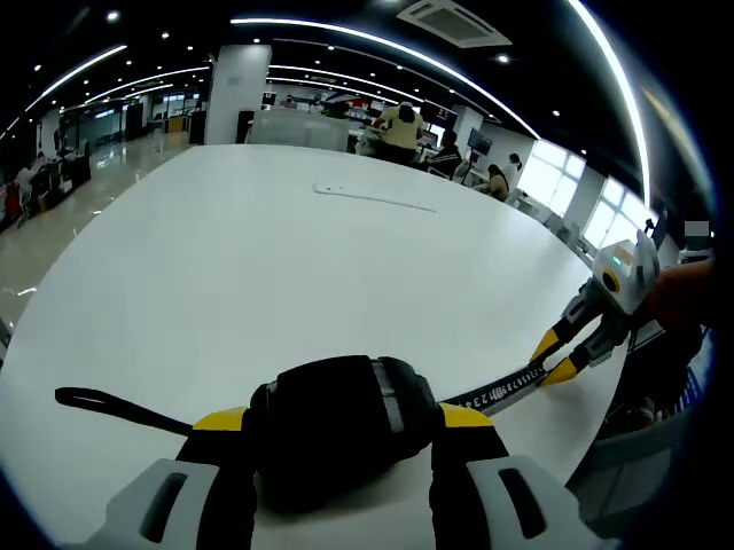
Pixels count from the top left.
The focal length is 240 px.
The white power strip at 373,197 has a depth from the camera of 0.508 m.
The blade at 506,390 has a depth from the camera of 0.183 m.
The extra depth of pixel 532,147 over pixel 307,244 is 3.877 m.
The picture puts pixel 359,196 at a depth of 0.492 m.
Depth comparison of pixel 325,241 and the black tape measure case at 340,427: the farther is pixel 325,241.
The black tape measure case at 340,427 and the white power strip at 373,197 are 0.507 m apart.
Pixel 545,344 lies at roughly 0.217 m from the camera.
